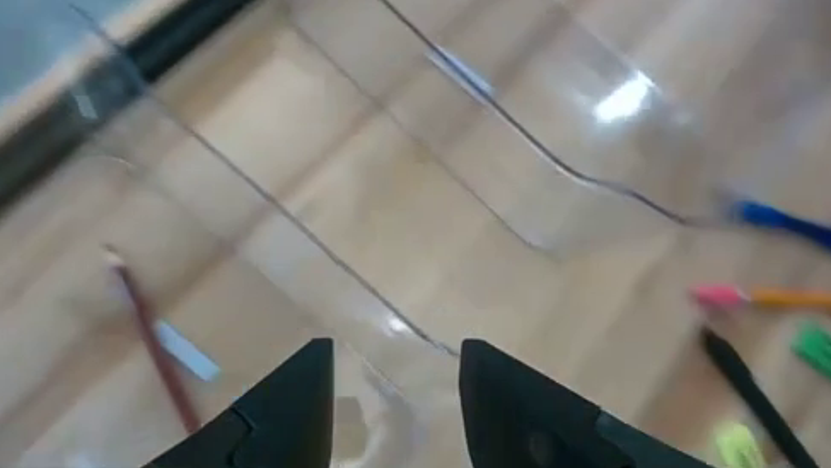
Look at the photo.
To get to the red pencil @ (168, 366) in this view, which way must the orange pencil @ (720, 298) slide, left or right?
Left.
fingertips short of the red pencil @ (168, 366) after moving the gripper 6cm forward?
Yep.
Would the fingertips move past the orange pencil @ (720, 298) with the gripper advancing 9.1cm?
Nope.
